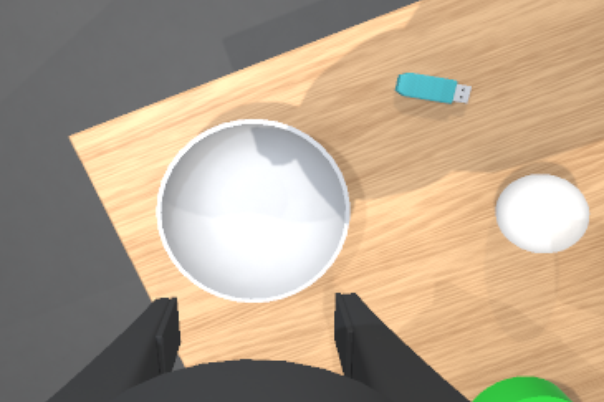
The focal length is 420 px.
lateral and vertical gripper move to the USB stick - 12.2 cm to the right and 6.7 cm up.
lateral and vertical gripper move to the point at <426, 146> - 12.4 cm to the right and 2.4 cm up.
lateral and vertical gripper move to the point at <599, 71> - 24.8 cm to the right and 7.8 cm up.
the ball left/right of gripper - Right.
